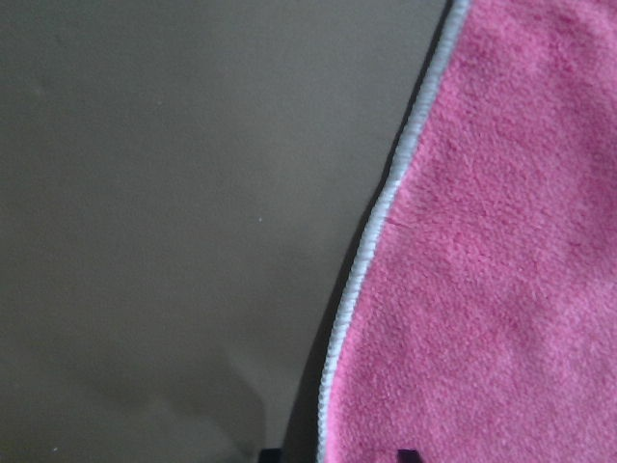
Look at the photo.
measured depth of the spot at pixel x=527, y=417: 17.5 centimetres.
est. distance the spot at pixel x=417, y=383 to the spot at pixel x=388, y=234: 5.8 centimetres.
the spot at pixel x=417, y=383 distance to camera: 17.1 centimetres.
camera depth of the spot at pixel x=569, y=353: 17.5 centimetres.
